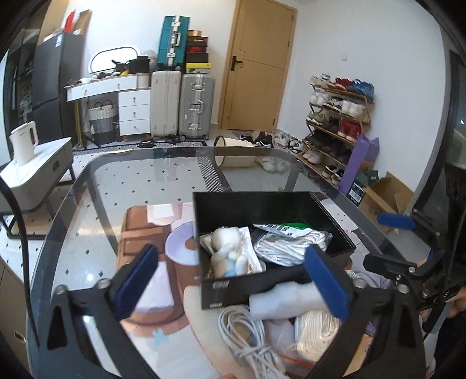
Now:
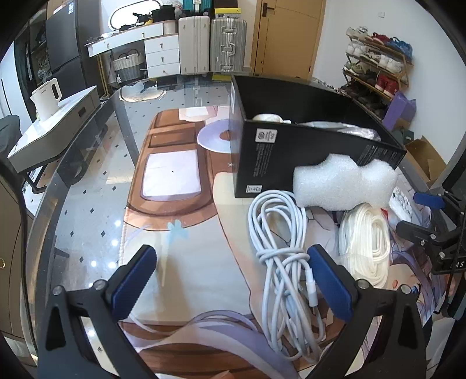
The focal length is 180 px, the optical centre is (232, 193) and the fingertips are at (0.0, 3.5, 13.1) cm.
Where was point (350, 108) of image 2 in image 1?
[305, 204]
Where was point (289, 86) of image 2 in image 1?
[243, 195]
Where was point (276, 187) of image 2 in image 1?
[235, 301]
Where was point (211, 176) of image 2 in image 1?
[181, 290]
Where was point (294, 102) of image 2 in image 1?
[250, 206]
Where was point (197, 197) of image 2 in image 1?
[172, 310]
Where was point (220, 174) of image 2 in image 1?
[188, 288]
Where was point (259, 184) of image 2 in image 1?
[220, 302]
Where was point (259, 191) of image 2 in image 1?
[220, 306]
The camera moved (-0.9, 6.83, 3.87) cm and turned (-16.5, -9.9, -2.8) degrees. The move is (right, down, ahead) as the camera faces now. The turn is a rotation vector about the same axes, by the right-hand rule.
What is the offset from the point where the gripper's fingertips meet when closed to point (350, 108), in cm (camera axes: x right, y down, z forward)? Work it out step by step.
Match in image 1: (305, 204)
Lens distortion: too large to triangulate
Depth ≈ 19.1 cm
Right of the camera ≈ 16.7 cm
Down from the camera ≈ -12.0 cm
Offset = (right, down, depth) - fingertips = (16.7, -12.0, 19.1) - (0.0, 3.5, 13.1) = (16.7, -15.5, 6.0) cm
Between the fingers? no
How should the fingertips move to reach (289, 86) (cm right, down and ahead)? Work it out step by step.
Match in image 1: (243, 195)
Lens distortion: too large to triangulate
Depth ≈ 18.1 cm
Right of the camera ≈ 6.9 cm
Down from the camera ≈ -13.0 cm
Offset = (right, down, depth) - fingertips = (6.9, -13.0, 18.1) - (0.0, 3.5, 13.1) = (6.9, -16.5, 5.0) cm
Between the fingers? no
